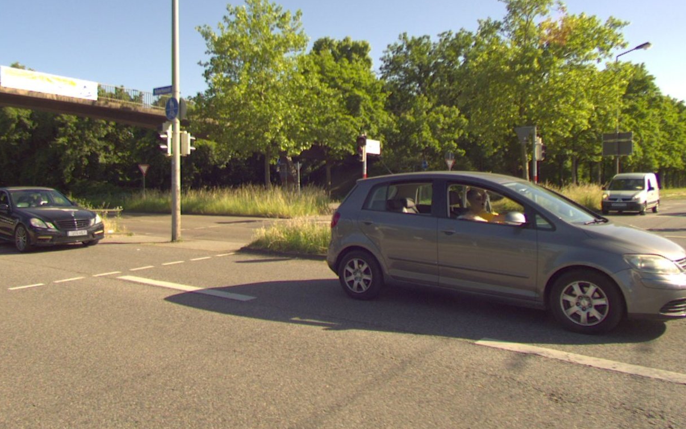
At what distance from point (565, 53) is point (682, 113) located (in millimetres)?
61802

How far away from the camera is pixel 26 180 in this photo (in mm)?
53694

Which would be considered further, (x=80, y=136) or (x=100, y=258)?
(x=80, y=136)

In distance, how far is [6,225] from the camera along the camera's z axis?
42.3ft

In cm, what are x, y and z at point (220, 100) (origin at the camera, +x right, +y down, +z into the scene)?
(-557, -502, 2506)

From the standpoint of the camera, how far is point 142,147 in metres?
44.4

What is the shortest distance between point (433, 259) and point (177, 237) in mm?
11717

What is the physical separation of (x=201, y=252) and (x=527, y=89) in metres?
20.3

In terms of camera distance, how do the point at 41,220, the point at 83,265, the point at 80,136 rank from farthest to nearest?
the point at 80,136 > the point at 41,220 > the point at 83,265

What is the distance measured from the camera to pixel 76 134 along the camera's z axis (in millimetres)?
50308

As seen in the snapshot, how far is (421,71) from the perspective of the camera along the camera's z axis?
164 feet

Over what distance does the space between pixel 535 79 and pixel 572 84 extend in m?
2.71

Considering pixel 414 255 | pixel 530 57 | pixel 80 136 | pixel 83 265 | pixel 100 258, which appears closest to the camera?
pixel 414 255

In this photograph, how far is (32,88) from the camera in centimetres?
2588

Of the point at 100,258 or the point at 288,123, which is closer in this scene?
the point at 100,258

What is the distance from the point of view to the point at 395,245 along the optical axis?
22.3 ft

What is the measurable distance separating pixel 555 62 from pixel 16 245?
78.3 feet

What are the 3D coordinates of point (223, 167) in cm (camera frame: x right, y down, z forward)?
(-1032, -391, 4792)

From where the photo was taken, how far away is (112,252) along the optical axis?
1253 centimetres

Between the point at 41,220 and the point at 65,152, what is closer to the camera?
the point at 41,220

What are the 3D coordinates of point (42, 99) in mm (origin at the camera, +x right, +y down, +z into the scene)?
(-14609, -5407, 26080)

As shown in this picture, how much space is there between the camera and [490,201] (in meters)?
6.33

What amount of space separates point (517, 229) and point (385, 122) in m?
37.5
